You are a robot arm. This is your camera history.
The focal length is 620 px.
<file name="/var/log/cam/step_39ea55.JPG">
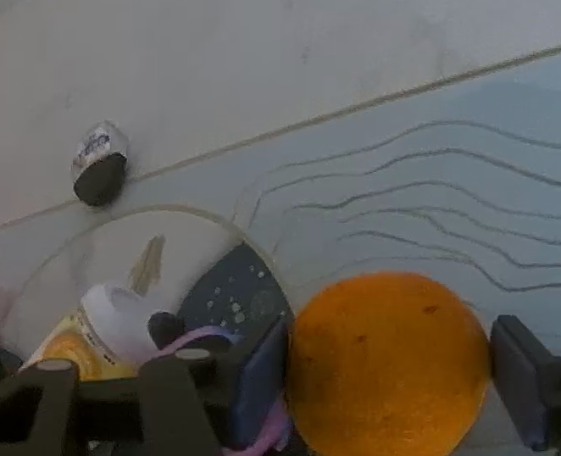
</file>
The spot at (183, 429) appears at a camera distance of 8 centimetres.
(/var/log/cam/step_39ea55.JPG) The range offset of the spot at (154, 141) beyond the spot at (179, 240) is 5 centimetres.
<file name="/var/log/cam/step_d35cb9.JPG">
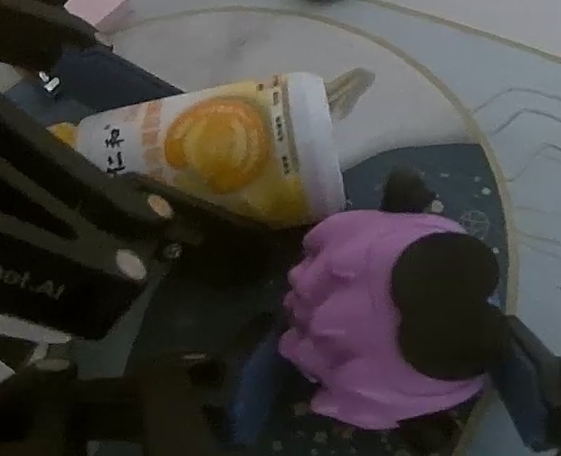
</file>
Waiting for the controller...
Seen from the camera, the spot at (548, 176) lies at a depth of 19 centimetres.
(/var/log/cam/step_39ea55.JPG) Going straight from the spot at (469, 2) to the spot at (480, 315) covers 15 centimetres.
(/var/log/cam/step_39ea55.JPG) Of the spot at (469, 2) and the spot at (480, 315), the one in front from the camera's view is the spot at (480, 315).
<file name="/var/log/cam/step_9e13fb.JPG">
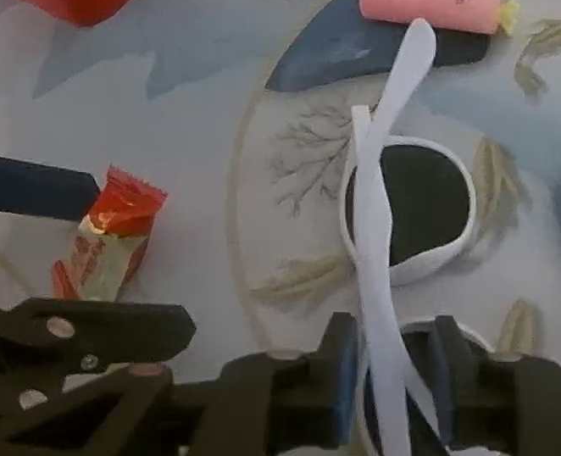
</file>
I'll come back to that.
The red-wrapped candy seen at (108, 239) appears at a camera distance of 19 centimetres.
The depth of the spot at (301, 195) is 21 centimetres.
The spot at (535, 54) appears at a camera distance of 21 centimetres.
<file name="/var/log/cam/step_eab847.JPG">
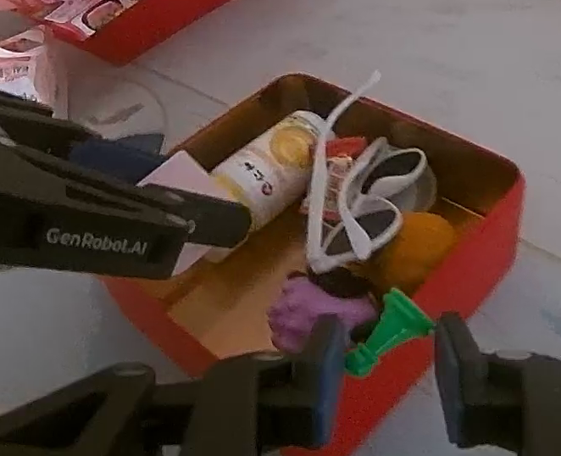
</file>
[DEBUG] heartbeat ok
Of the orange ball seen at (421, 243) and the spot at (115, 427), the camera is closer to the spot at (115, 427).
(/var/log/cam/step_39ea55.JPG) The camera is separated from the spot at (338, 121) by 27 centimetres.
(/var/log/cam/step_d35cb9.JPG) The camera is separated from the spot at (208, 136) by 17 centimetres.
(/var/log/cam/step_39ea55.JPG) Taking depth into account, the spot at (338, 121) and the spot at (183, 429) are 21 centimetres apart.
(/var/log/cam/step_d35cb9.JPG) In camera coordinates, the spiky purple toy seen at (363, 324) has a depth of 12 centimetres.
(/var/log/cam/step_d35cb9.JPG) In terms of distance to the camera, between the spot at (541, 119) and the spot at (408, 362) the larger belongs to the spot at (541, 119).
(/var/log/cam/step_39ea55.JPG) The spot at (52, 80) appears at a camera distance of 47 centimetres.
